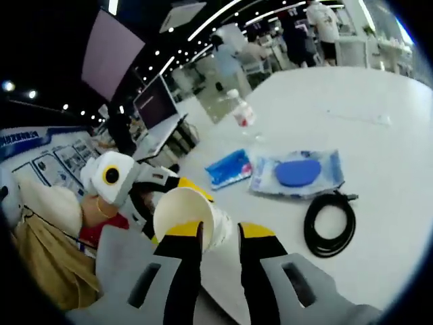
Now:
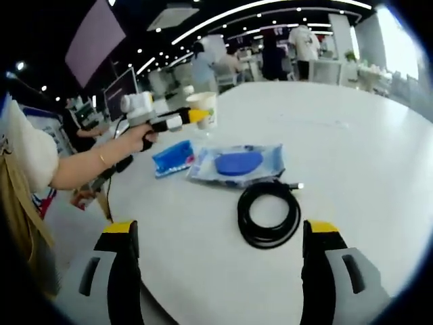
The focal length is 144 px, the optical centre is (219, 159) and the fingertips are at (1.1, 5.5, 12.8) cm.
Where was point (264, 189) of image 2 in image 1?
[325, 201]
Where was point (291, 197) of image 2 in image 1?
[348, 207]
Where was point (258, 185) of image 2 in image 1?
[321, 197]
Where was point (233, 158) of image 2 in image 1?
[292, 168]
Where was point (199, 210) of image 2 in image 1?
[267, 224]
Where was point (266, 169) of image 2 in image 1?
[327, 180]
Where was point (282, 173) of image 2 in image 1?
[342, 185]
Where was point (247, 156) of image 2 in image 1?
[306, 164]
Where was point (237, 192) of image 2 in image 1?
[300, 204]
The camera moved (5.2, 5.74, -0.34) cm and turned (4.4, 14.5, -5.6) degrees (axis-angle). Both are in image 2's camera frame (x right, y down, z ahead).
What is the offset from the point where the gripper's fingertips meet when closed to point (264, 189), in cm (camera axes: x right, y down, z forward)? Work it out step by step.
Same point in image 1: (325, 201)
Lens distortion: too large to triangulate
Depth ≈ 23.7 cm
Right of the camera ≈ 7.8 cm
Down from the camera ≈ 5.2 cm
Offset = (right, down, depth) - fingertips = (7.8, 5.2, 23.7) - (1.1, 5.5, 12.8) = (6.7, -0.3, 10.9) cm
Between the fingers? no
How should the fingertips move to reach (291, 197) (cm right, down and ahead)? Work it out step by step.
Same point in image 1: (348, 207)
Lens distortion: too large to triangulate
Depth ≈ 20.8 cm
Right of the camera ≈ 11.7 cm
Down from the camera ≈ 6.1 cm
Offset = (right, down, depth) - fingertips = (11.7, 6.1, 20.8) - (1.1, 5.5, 12.8) = (10.6, 0.6, 8.0) cm
Between the fingers? no
